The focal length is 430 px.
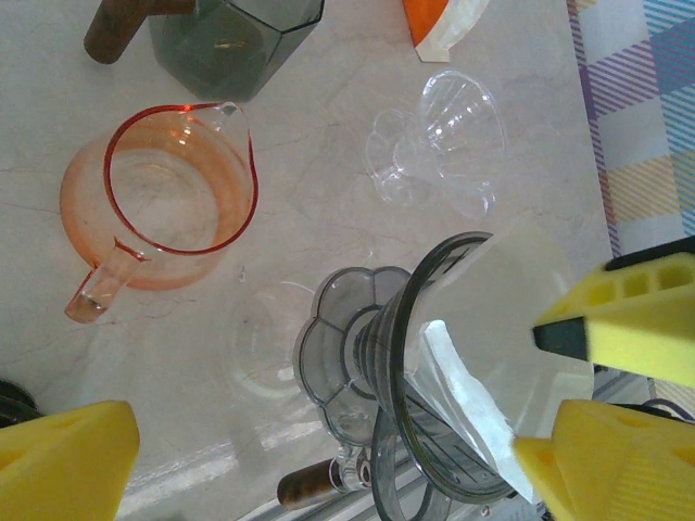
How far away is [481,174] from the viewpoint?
0.372 meters

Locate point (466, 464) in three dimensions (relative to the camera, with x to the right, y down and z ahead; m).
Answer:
(0.050, 0.080, 0.168)

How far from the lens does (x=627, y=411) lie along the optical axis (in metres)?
0.082

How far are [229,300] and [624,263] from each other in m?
0.237

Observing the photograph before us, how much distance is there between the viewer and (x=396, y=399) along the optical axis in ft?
0.468

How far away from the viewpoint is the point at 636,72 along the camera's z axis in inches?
25.35

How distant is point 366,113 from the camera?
392mm

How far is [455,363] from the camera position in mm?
138

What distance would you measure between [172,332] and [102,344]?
0.133ft

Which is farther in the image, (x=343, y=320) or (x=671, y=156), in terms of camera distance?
(x=671, y=156)

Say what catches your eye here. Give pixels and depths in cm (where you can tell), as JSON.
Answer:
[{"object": "dark grey vessel", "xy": [234, 37], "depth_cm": 24.4}, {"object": "clear dripper", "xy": [445, 142]}, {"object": "filter", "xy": [467, 396], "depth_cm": 14.1}, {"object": "orange glass pitcher", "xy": [175, 207]}]

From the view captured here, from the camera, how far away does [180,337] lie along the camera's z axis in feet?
0.923

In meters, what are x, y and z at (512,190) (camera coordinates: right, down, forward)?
(0.206, -0.087, 0.513)

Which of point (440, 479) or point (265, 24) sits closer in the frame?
point (440, 479)

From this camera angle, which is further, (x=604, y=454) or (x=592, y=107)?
(x=592, y=107)

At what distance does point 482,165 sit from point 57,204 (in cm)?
32.3

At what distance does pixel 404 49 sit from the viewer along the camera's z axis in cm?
43.0
